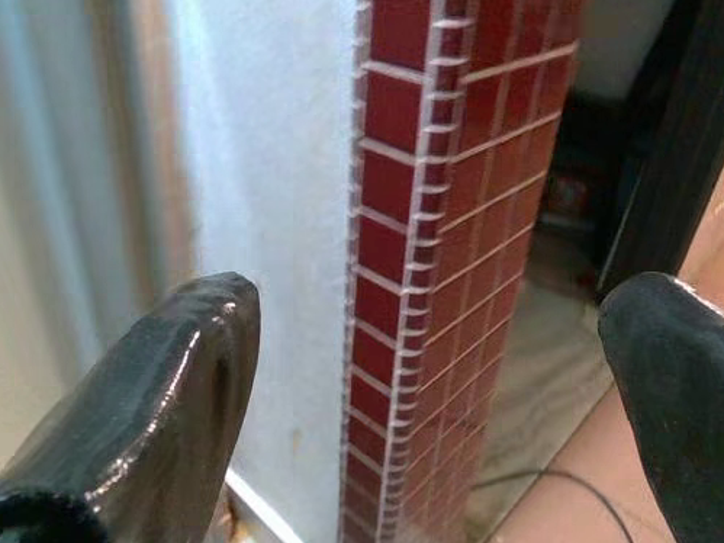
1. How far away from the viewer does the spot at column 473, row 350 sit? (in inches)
22
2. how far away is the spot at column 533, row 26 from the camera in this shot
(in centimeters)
38
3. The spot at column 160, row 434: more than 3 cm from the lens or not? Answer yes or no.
yes
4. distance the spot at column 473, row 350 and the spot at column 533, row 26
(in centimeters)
31
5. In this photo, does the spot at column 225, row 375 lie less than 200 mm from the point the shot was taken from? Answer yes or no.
yes
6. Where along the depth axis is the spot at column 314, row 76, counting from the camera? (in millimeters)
452
